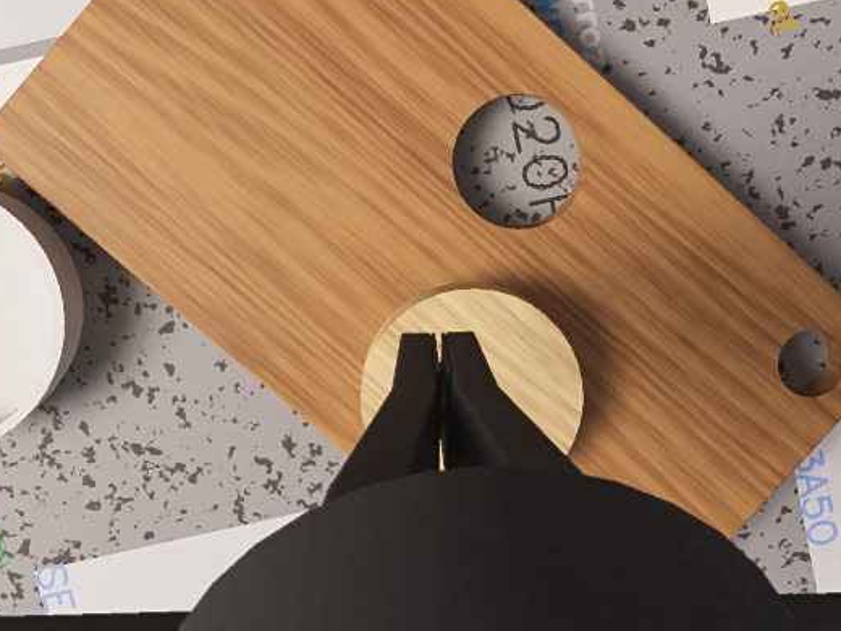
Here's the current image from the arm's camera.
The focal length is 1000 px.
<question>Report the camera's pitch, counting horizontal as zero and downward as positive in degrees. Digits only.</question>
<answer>80</answer>
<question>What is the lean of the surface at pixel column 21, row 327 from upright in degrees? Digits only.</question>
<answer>90</answer>
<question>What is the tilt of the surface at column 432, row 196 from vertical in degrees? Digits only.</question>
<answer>90</answer>
